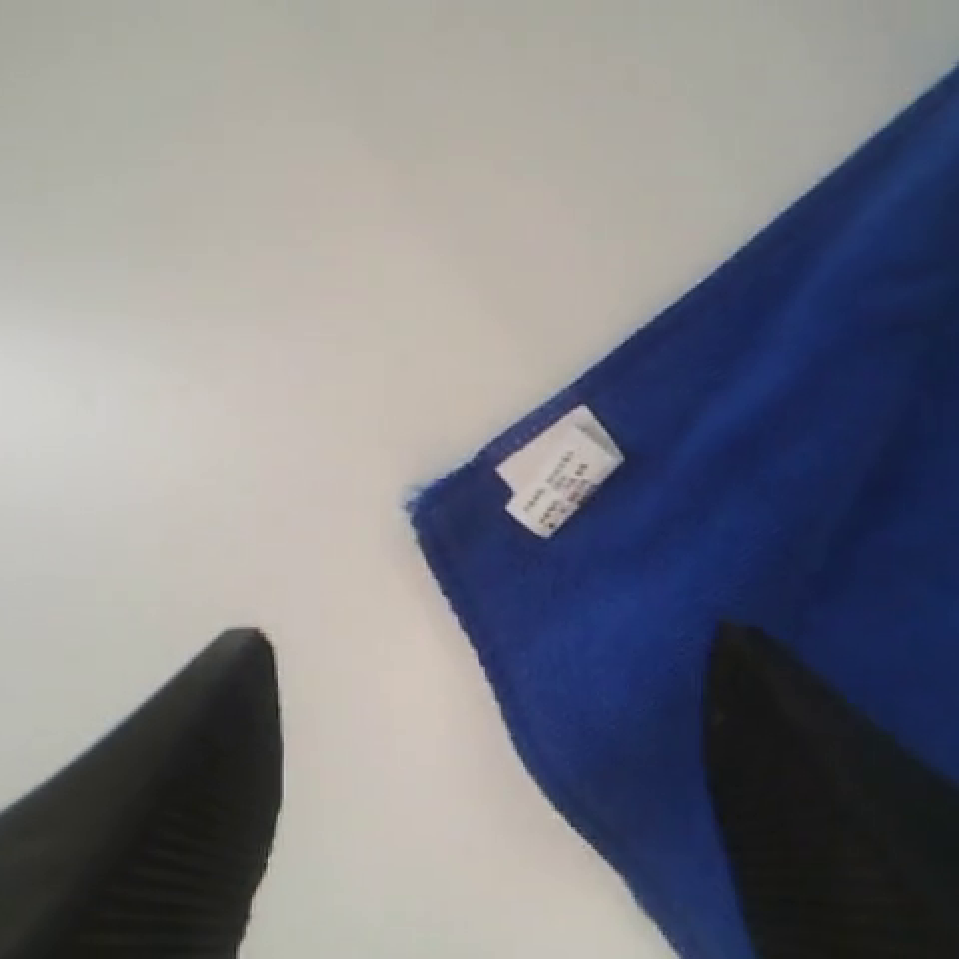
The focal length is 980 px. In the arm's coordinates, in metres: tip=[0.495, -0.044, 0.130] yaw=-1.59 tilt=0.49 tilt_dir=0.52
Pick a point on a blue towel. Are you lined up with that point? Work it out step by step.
Blue towel: pixel (864, 428)
Where the gripper would land: (626, 590)
Gap right in the image ≈ 0.058 m
Gap up in the image ≈ 0.042 m
Image right, in the arm's axes = (cos(yaw), sin(yaw)) = (cos(-1.59), sin(-1.59)) = (-0.019, -1.000)
Image up, in the arm's axes = (-sin(yaw), cos(yaw)) = (1.000, -0.019)
Move = gap right × image right + gap up × image up = 0.058 × (-0.019, -1.000) + 0.042 × (1.000, -0.019) = (0.041, -0.059) m
Target = tip + move = (0.495, -0.044) + (0.041, -0.059) = (0.536, -0.103) m
Distance to move = √(0.041² + (-0.059)²) = 0.072 m
Lined up (within 0.02 m)? 0.072 ≥ 0.02, so no
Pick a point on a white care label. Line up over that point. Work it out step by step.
White care label: pixel (552, 478)
Where the gripper would land: (626, 590)
Gap right in the image ≈ -0.020 m
Gap up in the image ≈ 0.030 m
Image right, in the arm's axes = (cos(yaw), sin(yaw)) = (cos(-1.59), sin(-1.59)) = (-0.019, -1.000)
Image up, in the arm's axes = (-sin(yaw), cos(yaw)) = (1.000, -0.019)
Move = gap right × image right + gap up × image up = -0.020 × (-0.019, -1.000) + 0.030 × (1.000, -0.019) = (0.030, 0.019) m
Target = tip + move = (0.495, -0.044) + (0.030, 0.019) = (0.525, -0.025) m
Distance to move = √(0.030² + 0.019²) = 0.036 m
Lined up before moving (within 0.02 m)? 0.036 ≥ 0.02, so no
